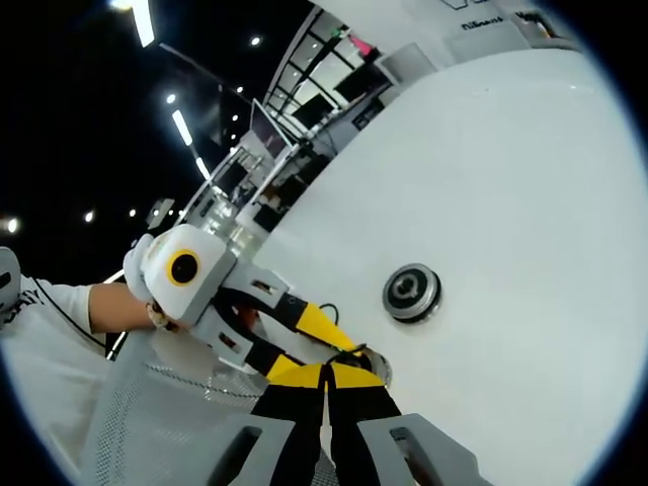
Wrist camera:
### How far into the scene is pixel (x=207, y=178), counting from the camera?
It's roughly 4306 mm from the lens.

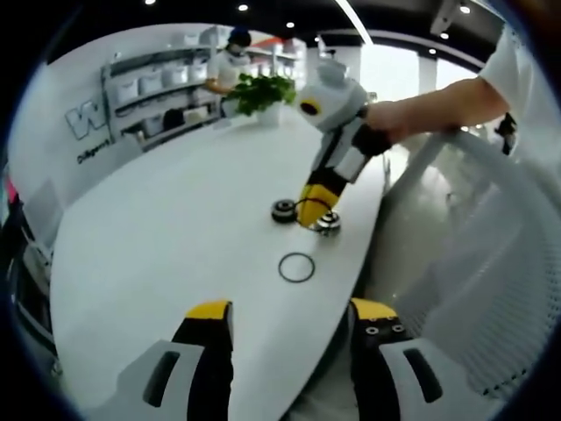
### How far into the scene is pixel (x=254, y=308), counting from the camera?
It's roughly 180 mm from the lens.

